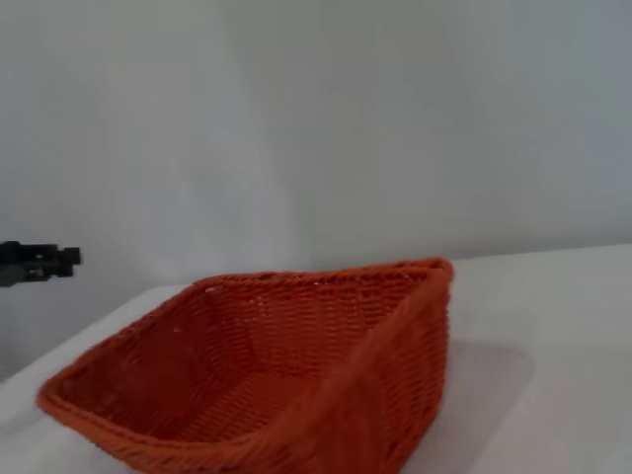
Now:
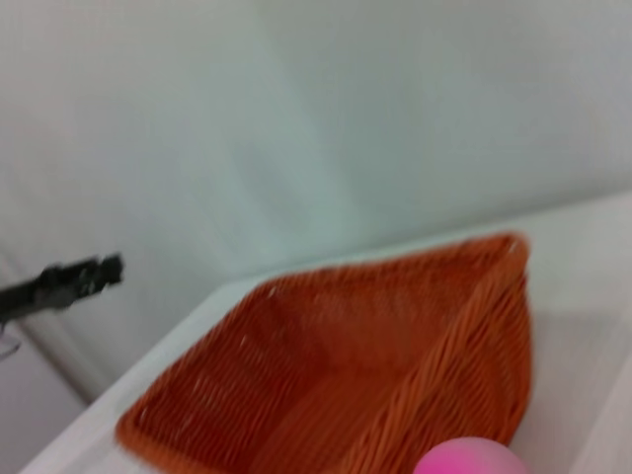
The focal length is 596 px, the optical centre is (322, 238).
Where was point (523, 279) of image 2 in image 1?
[446, 298]
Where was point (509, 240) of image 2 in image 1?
[437, 264]
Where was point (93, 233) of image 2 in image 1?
[23, 215]
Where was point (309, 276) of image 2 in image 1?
[249, 279]
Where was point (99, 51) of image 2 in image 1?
[70, 36]
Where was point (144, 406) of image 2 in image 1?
[68, 378]
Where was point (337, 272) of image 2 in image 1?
[277, 277]
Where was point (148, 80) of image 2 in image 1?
[116, 72]
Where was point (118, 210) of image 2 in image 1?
[56, 195]
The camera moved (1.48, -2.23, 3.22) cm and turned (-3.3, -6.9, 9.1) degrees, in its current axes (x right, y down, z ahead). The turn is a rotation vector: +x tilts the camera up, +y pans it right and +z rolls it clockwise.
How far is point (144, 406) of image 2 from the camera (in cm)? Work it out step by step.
Same point in image 1: (68, 378)
Lens distortion: small
With the camera's turn undone = (68, 378) rotated by (3.3, 6.9, -9.1) degrees = (172, 368)
Disparity in y = 368 - 406 = -38 px
Pixels from centre = 368 - 238 = 130 px
Depth = (focal length * move down - pixels from centre * move ahead) / disparity = (596 * (-2.23) - 130 * 3.22) / (-38) = (-1329.08 - 418.6) / (-38) = -1747.68 / (-38) = 46.0 cm
